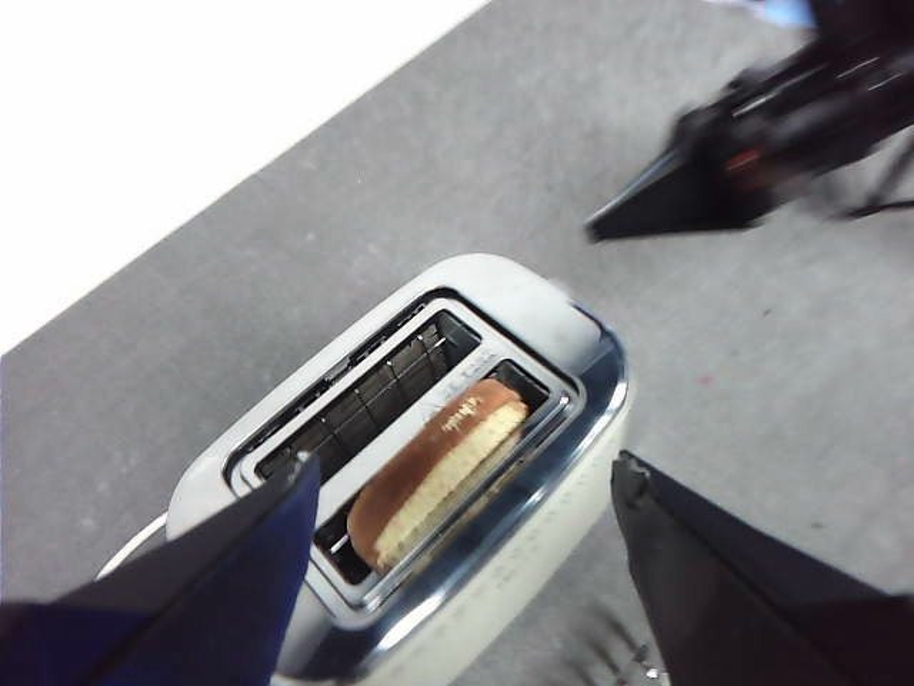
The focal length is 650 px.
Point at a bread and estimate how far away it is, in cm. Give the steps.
Location: (402, 503)
Opposite edges: (355, 549), (513, 392)
Apparent span = √((513 − 355)² + (549 − 392)²) = 223 px
Physical span ≈ 10.4 cm
Distance = focal length × physical span / apparent span = 650 × 10.4 / 223 = 30.3 cm
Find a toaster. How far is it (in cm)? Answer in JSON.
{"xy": [477, 317], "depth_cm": 38.3}
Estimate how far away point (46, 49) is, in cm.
53.6
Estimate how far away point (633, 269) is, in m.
0.615
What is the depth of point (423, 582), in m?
0.302
